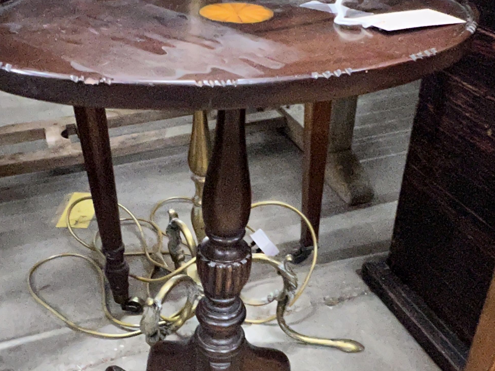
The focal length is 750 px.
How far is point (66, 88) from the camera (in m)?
0.487
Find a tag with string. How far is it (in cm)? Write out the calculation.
Position in the image: (382, 20)
Endpoints: (302, 6), (463, 22)
Span in pixels = √((463 − 302)² + (22 − 6)²) = 162 px
True span ≈ 12.9 cm
Distance = focal length × true span / span in pixels = 750 × 12.9 / 162 = 59.7 cm
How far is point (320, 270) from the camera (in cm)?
114.8
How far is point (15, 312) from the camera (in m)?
1.076
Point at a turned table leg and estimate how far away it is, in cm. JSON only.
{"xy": [89, 117], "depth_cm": 88.6}
